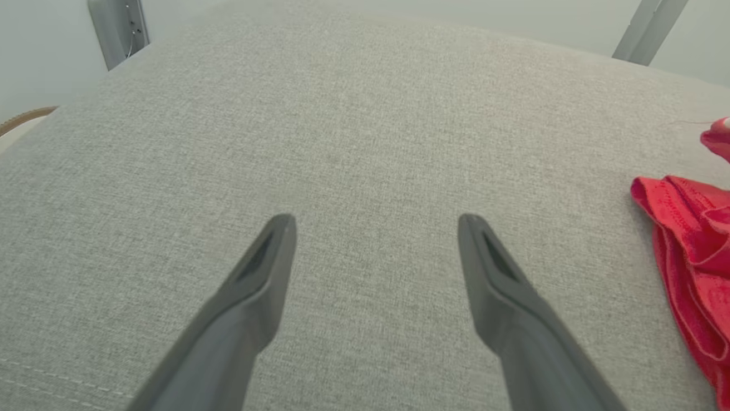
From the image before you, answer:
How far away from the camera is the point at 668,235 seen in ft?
0.74

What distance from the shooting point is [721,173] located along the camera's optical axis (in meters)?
0.29

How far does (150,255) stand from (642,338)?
0.25 metres

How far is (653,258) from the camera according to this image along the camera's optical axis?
231 millimetres

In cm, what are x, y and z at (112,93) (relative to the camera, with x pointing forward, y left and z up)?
(30.1, 19.0, 8.4)

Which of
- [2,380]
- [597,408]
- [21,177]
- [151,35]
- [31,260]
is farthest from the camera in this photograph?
[151,35]

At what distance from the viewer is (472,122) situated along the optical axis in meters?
0.30

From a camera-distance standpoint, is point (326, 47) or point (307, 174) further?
point (326, 47)

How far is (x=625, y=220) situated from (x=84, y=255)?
305 millimetres

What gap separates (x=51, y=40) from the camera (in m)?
0.63

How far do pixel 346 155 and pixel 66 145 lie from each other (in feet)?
0.58

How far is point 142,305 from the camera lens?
0.617 feet

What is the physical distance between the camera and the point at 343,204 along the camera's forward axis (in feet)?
0.77

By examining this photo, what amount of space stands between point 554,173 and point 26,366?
1.008 feet

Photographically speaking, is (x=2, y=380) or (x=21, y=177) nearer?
(x=2, y=380)

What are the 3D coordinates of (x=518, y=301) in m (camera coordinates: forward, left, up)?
(0.076, -0.029, -0.018)

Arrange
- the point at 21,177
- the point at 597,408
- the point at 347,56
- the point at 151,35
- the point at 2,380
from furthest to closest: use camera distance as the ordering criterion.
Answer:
the point at 151,35 → the point at 347,56 → the point at 21,177 → the point at 2,380 → the point at 597,408

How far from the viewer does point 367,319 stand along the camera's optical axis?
0.19 metres

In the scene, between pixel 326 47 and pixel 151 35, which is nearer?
pixel 326 47

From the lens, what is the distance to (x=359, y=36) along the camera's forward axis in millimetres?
398

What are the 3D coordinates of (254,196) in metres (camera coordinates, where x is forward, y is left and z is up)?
(0.230, 0.063, 0.005)

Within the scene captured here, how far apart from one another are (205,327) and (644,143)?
1.137 ft

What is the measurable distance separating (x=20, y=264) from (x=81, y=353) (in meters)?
0.06
